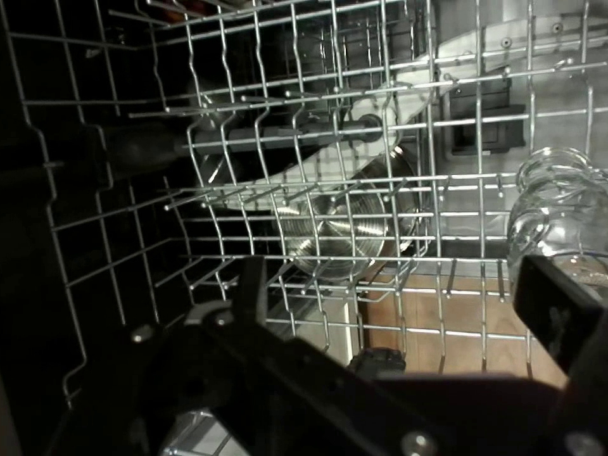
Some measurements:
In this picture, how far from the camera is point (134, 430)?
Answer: Roughly 8.2 centimetres.
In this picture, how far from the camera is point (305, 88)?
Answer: Roughly 47.7 centimetres.
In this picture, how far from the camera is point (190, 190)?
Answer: Roughly 52.2 centimetres.
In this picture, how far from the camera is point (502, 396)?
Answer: Roughly 9.2 centimetres.
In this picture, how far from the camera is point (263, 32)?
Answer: Roughly 47.9 centimetres.
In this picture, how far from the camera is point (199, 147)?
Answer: Roughly 50.1 centimetres.
